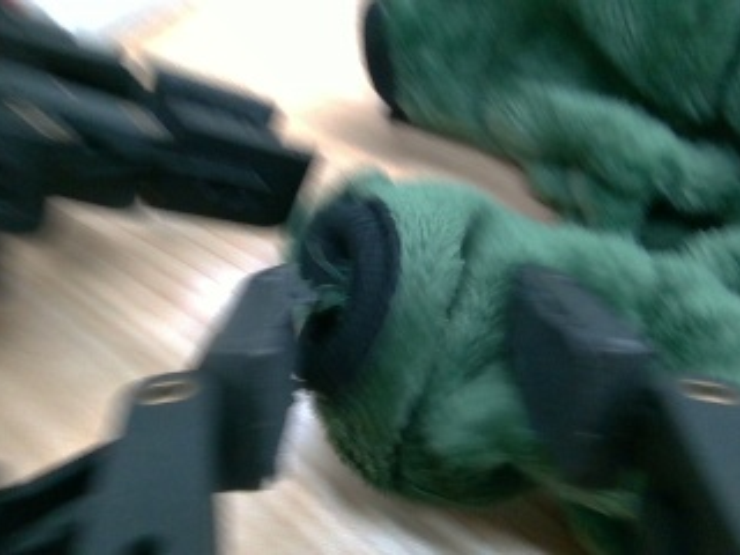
(1) Looking at this photo, what's the depth of the surface at x=297, y=160?
[A] 0.121m
[B] 0.061m
[C] 0.086m
Solution: A
(2) I'd like to know how much farther the surface at x=132, y=345 is than the surface at x=475, y=496 from where the camera is.
[A] 0.027m
[B] 0.016m
Solution: A
(3) Let me know the depth of the surface at x=579, y=139.
[A] 0.098m
[B] 0.146m
[C] 0.065m
Solution: B
(4) I'd like the distance from the camera to the surface at x=646, y=519.
[A] 0.127m
[B] 0.252m
[C] 0.501m
[D] 0.064m
Solution: D
